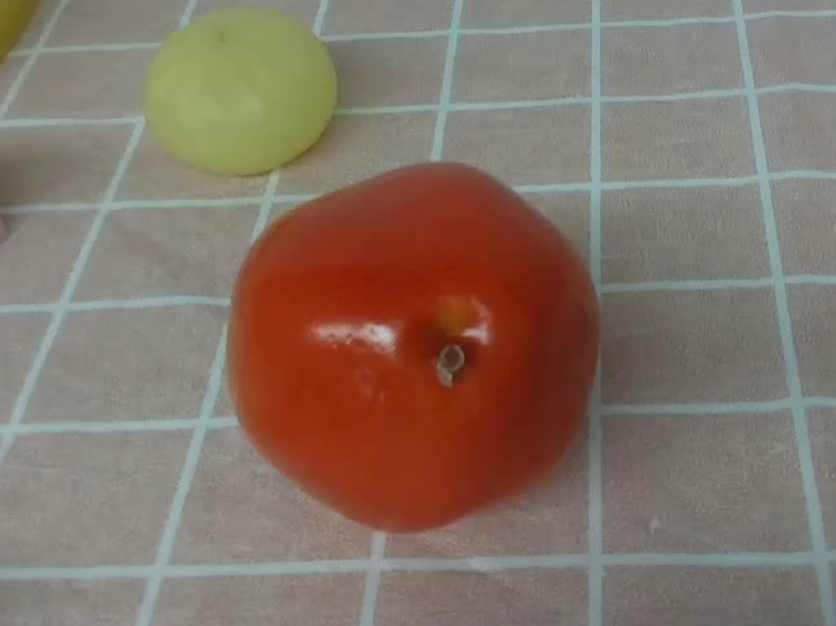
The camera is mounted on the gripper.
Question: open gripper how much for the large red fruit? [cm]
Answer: 7.7 centimetres

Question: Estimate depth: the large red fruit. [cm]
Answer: 22.0 centimetres

